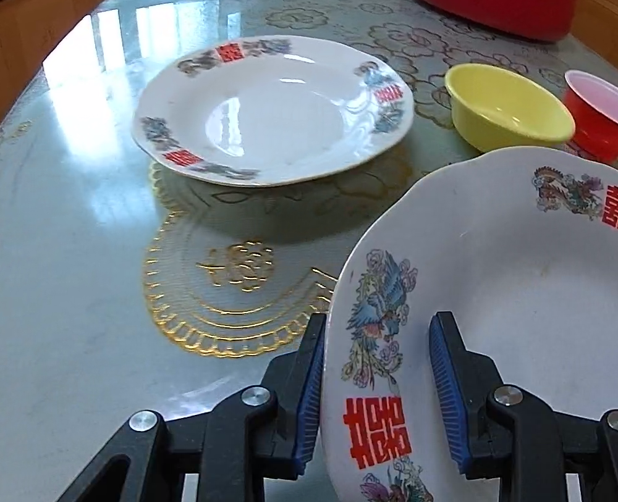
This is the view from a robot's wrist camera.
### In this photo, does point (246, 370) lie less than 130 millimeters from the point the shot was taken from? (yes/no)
no

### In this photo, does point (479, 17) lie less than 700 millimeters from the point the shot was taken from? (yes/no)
yes

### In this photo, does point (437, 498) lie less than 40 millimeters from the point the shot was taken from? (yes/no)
no

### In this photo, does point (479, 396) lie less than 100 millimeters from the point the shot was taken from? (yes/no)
yes

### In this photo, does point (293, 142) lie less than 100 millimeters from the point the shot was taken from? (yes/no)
no

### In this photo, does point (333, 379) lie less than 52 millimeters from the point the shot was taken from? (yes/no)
no

